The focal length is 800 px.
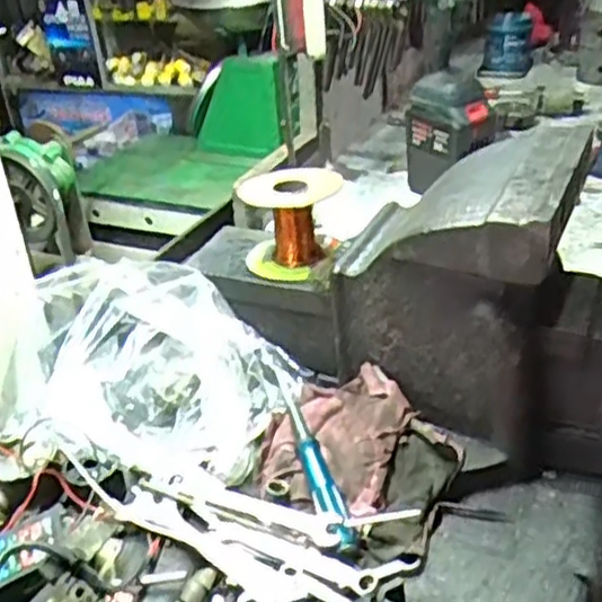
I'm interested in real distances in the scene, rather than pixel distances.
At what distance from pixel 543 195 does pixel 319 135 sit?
2.293ft

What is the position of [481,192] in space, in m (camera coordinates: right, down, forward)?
(0.144, -0.087, 0.639)

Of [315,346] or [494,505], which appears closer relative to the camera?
[494,505]

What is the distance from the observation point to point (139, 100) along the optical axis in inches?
72.45

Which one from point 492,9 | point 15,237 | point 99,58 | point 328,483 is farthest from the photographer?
point 99,58

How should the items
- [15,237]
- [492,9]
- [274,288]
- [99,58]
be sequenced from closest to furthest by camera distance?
[274,288] → [15,237] → [492,9] → [99,58]

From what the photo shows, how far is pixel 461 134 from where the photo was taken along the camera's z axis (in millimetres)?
1056

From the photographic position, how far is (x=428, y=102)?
1080mm

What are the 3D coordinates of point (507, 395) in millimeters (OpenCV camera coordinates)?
(174, 79, 676)

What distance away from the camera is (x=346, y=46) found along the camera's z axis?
44.02 inches

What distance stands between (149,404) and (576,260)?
0.56 metres

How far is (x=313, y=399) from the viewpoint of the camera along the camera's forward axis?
736mm

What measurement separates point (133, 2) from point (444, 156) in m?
0.99

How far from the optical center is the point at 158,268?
2.639 feet

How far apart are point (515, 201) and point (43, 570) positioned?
0.44 m

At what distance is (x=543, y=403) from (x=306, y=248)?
10.22 inches

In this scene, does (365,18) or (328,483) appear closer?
(328,483)

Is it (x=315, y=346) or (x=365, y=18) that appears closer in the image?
(x=315, y=346)

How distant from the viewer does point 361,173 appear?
4.197 feet

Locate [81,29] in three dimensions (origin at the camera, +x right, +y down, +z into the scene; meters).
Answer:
(-0.493, -0.610, 1.794)

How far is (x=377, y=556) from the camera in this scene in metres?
0.65

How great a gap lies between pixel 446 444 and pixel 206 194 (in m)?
0.86

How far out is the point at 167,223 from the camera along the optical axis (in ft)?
4.88
